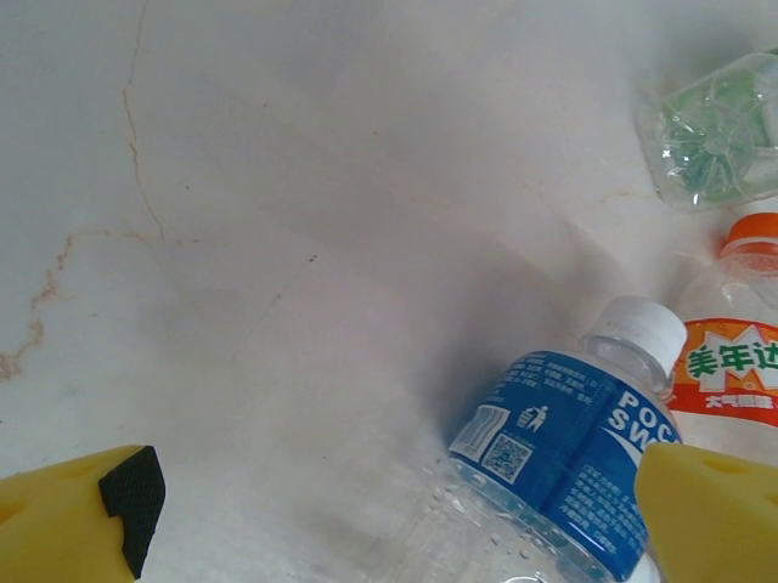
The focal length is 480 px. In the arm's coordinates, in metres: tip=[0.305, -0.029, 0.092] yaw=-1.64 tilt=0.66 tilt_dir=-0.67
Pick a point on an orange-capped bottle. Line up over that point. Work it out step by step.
Orange-capped bottle: at (736, 364)
Where the gripper would land: (308, 411)
Error right in the picture ≈ 0.160 m
Error up in the picture ≈ 0.011 m
Picture right, in the arm's axes = (cos(yaw), sin(yaw)) = (cos(-1.64), sin(-1.64)) = (-0.069, -0.998)
Picture up, in the arm's axes = (-sin(yaw), cos(yaw)) = (0.998, -0.069)
Move = error right · picture right + error up · picture up = 0.160 · (-0.069, -0.998) + 0.011 · (0.998, -0.069) = (0.000, -0.160) m
Target = tip + move = (0.305, -0.029) + (0.000, -0.160) = (0.305, -0.189) m
Length of the move = √(0.000² + (-0.160)²) = 0.160 m
Lined up to begin with (within 0.02 m)? 0.160 ≥ 0.02, so no
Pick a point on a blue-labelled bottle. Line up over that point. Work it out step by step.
Blue-labelled bottle: at (565, 450)
Where the gripper would land: (308, 411)
Error right in the picture ≈ 0.061 m
Error up in the picture ≈ -0.008 m
Picture right, in the arm's axes = (cos(yaw), sin(yaw)) = (cos(-1.64), sin(-1.64)) = (-0.069, -0.998)
Picture up, in the arm's axes = (-sin(yaw), cos(yaw)) = (0.998, -0.069)
Move = error right · picture right + error up · picture up = 0.061 · (-0.069, -0.998) + (-0.008) · (0.998, -0.069) = (-0.012, -0.060) m
Target = tip + move = (0.305, -0.029) + (-0.012, -0.060) = (0.293, -0.089) m
Length of the move = √((-0.012)² + (-0.060)²) = 0.061 m
Lined up to begin with (within 0.02 m)? 0.061 ≥ 0.02, so no
